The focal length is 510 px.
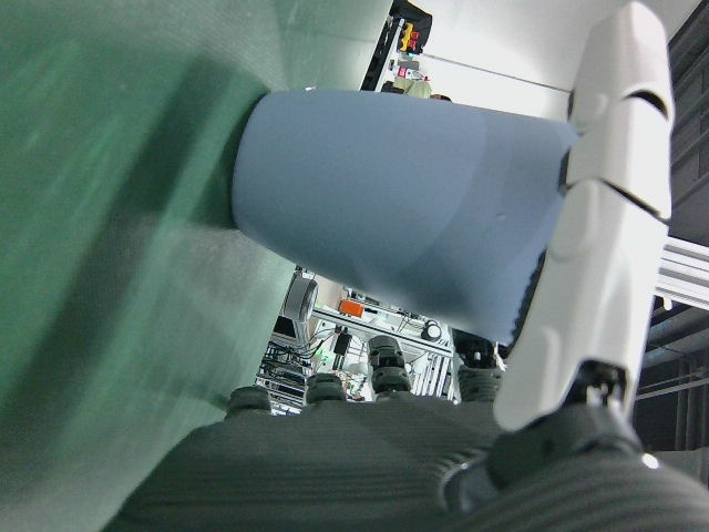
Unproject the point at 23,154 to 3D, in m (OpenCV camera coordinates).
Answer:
(-0.049, -0.017, 0.076)

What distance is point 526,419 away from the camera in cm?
7.6

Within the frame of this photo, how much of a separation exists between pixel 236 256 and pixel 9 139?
12.0 centimetres

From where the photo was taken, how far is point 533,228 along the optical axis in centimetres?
13.4

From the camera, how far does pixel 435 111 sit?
0.495 feet

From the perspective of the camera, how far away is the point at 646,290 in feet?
0.253

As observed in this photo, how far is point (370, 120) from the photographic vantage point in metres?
0.151

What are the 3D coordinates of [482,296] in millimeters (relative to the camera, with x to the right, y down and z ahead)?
(36, 8, 147)

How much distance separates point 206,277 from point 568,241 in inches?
4.64

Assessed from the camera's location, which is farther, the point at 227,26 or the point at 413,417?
the point at 227,26

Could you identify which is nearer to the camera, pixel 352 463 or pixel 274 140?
pixel 352 463

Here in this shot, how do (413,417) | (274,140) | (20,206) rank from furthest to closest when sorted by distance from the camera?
(274,140)
(413,417)
(20,206)

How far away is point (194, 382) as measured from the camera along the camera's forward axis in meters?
0.186

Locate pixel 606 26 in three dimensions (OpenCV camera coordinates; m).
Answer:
(0.048, -0.047, 0.099)

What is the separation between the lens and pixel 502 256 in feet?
0.454

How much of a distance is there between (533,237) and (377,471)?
77 mm

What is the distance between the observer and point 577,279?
78mm

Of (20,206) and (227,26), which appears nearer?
(20,206)

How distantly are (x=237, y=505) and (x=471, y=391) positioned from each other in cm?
9.6

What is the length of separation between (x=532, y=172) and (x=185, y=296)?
104 mm

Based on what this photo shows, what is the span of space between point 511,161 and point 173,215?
0.292 ft

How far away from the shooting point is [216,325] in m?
0.192

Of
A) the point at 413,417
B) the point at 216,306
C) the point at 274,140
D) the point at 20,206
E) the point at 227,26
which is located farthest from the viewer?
the point at 216,306
